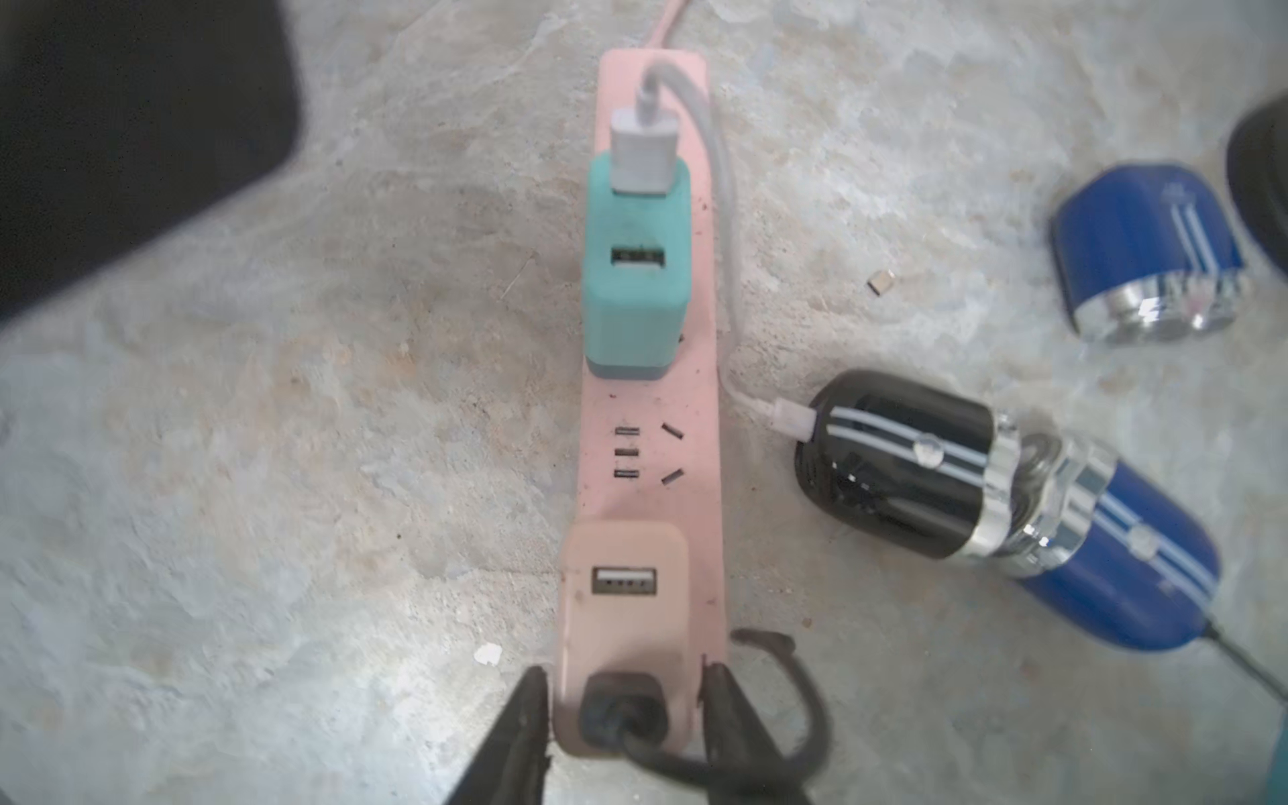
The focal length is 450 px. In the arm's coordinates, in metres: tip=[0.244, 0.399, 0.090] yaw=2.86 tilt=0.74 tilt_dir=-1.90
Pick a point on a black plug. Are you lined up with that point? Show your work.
Black plug: at (624, 702)
Going straight down, the gripper lands at: (626, 684)
Offset right in the image ~ -0.001 m
Offset up in the image ~ 0.001 m
Image right, in the arm's axes = (cos(yaw), sin(yaw)) = (cos(2.86), sin(2.86)) = (-0.961, 0.278)
Image up, in the arm's axes = (-sin(yaw), cos(yaw)) = (-0.278, -0.961)
Move = offset right * image right + offset up * image up = -0.001 * (-0.961, 0.278) + 0.001 * (-0.278, -0.961) = (0.001, -0.001) m
Target = tip + move = (0.244, 0.399) + (0.001, -0.001) = (0.245, 0.398) m
Distance to move = sqrt(0.001**2 + (-0.001)**2) = 0.001 m
Lined up (within 0.02 m)? 0.001 < 0.02, so yes
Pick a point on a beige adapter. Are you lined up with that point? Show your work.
Beige adapter: at (614, 630)
Going straight down, the gripper lands at: (626, 684)
Offset right in the image ~ -0.003 m
Offset up in the image ~ 0.011 m
Image right, in the arm's axes = (cos(yaw), sin(yaw)) = (cos(2.86), sin(2.86)) = (-0.961, 0.278)
Image up, in the arm's axes = (-sin(yaw), cos(yaw)) = (-0.278, -0.961)
Move = offset right * image right + offset up * image up = -0.003 * (-0.961, 0.278) + 0.011 * (-0.278, -0.961) = (0.000, -0.011) m
Target = tip + move = (0.244, 0.399) + (0.000, -0.011) = (0.244, 0.388) m
Distance to move = sqrt(0.000**2 + (-0.011)**2) = 0.011 m
Lined up (within 0.02 m)? 0.011 < 0.02, so yes
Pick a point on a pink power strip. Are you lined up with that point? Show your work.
Pink power strip: at (673, 406)
Going straight down, the gripper lands at: (626, 684)
Offset right in the image ~ 0.015 m
Offset up in the image ~ 0.065 m
Image right, in the arm's axes = (cos(yaw), sin(yaw)) = (cos(2.86), sin(2.86)) = (-0.961, 0.278)
Image up, in the arm's axes = (-sin(yaw), cos(yaw)) = (-0.278, -0.961)
Move = offset right * image right + offset up * image up = 0.015 * (-0.961, 0.278) + 0.065 * (-0.278, -0.961) = (-0.032, -0.058) m
Target = tip + move = (0.244, 0.399) + (-0.032, -0.058) = (0.212, 0.341) m
Distance to move = sqrt((-0.032)**2 + (-0.058)**2) = 0.066 m
Lined up (within 0.02 m)? 0.066 >= 0.02, so no
